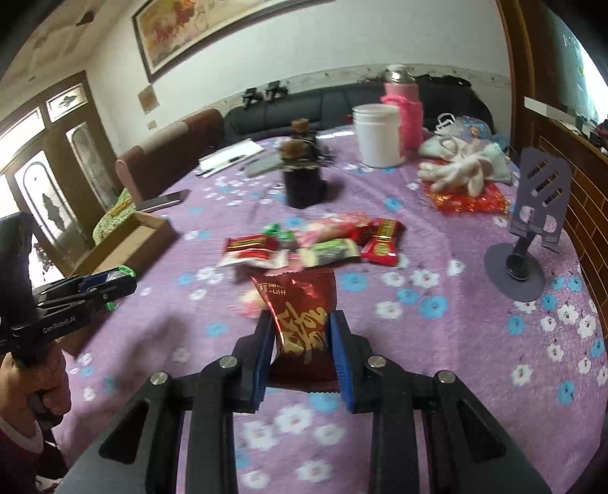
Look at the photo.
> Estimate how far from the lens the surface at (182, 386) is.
Approx. 6.4 centimeters
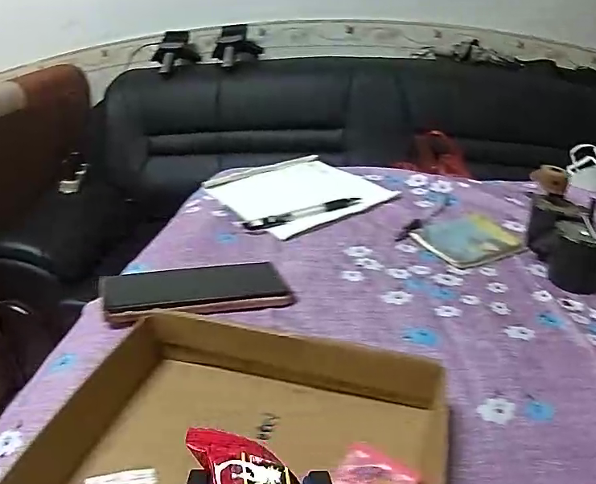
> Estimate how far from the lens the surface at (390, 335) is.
Approx. 36.5 centimeters
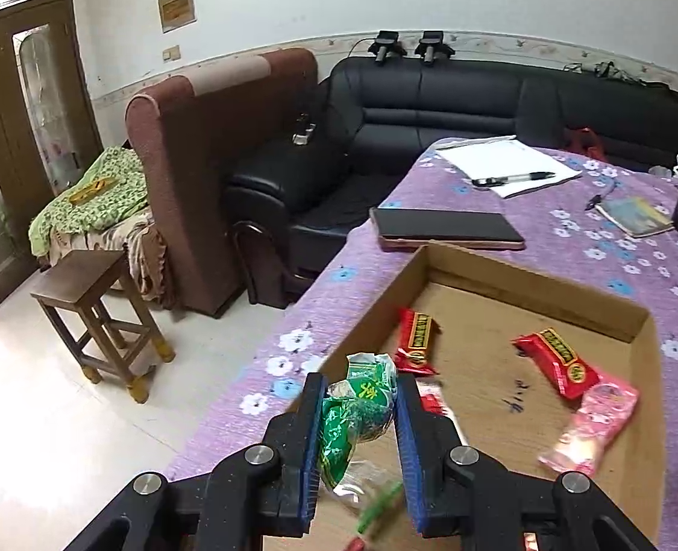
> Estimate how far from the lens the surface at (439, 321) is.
Approx. 27.9 centimeters
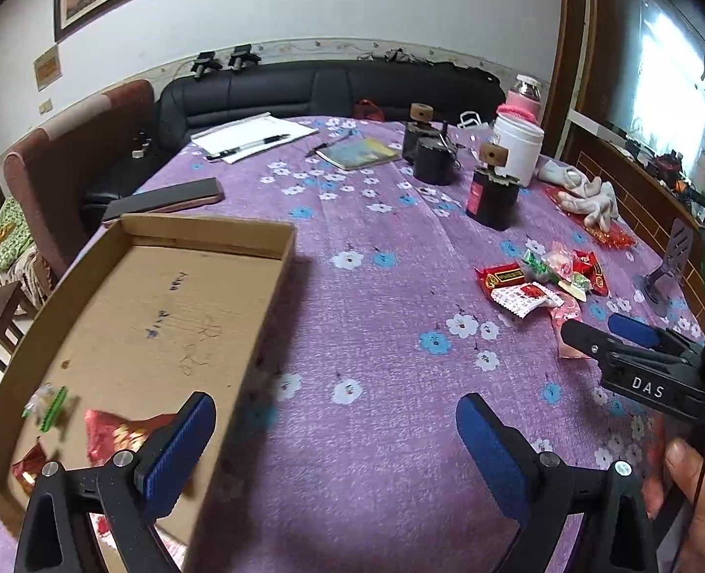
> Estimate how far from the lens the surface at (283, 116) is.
Approx. 122.1 centimeters
